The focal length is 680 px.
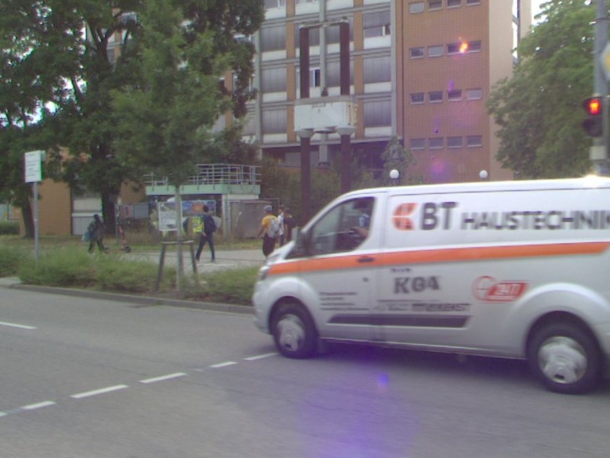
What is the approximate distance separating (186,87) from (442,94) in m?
43.1

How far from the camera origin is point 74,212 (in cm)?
5830

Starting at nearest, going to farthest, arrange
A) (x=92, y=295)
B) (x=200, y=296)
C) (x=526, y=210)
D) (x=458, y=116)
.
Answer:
(x=526, y=210), (x=200, y=296), (x=92, y=295), (x=458, y=116)

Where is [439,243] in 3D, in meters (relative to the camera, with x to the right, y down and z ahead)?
(1.38, 0.15, 6.81)

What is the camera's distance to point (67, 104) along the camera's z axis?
38.0m

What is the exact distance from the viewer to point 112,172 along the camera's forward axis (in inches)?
1435

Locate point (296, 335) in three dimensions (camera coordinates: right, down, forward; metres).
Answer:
(-0.08, 1.19, 7.99)

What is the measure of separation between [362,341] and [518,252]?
2.10m

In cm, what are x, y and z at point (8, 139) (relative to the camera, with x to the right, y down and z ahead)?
(-1487, -437, 3722)

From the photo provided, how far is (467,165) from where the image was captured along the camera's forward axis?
5293cm

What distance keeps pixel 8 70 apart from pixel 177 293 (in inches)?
1031

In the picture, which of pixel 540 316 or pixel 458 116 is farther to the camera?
pixel 458 116

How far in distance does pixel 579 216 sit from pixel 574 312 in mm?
850

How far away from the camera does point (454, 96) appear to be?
181ft

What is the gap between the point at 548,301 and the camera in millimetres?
6045

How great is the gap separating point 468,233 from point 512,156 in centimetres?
1167

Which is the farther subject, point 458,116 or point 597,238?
point 458,116

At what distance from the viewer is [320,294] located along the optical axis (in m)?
7.75

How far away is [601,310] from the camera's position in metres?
5.72

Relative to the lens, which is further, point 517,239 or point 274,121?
point 274,121

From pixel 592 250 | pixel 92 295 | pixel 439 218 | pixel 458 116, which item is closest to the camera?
pixel 592 250

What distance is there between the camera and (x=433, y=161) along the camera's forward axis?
54.4 meters

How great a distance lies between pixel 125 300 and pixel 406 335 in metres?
9.10
